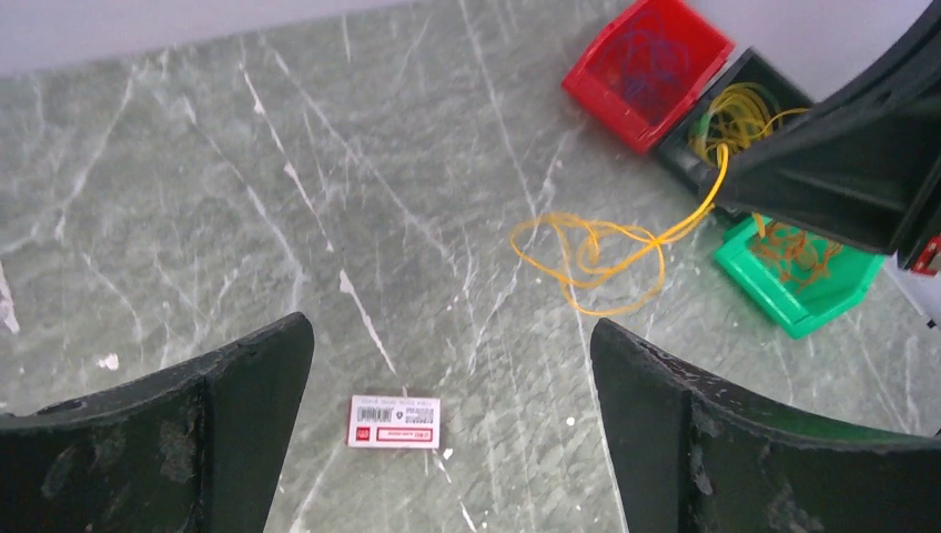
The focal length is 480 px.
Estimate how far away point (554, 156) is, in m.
0.523
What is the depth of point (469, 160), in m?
0.492
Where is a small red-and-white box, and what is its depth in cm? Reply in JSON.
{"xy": [393, 422], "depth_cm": 36.6}
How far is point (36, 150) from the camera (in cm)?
38.6
